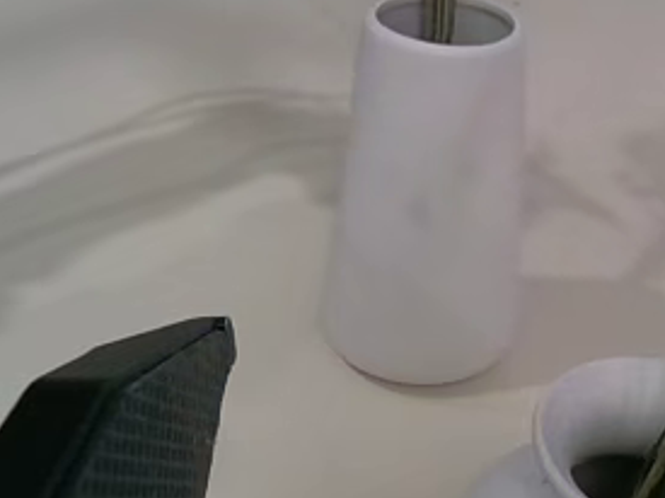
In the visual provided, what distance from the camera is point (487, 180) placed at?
318 millimetres

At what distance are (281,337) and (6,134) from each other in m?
0.212

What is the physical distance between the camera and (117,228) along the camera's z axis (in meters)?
0.455

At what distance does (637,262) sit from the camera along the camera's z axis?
43.3 centimetres

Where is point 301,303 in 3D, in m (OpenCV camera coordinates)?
(-0.012, 0.023, 0.413)

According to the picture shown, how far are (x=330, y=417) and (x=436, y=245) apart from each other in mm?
80

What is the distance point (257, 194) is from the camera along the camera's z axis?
18.84 inches

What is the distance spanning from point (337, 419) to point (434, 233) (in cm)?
8.3

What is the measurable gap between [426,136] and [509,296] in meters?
0.075

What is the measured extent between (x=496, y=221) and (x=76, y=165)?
250 millimetres

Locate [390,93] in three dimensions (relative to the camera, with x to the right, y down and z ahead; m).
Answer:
(0.019, -0.050, 0.307)

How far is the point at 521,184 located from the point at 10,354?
0.206 meters

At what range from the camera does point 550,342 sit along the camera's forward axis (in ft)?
1.269

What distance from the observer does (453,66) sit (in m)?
0.295

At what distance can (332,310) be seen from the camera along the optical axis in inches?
14.89

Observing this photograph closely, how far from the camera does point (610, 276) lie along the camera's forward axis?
1.391 ft

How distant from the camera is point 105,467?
7.3cm

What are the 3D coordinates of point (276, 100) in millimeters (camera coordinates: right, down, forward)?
(-30, -84, 555)
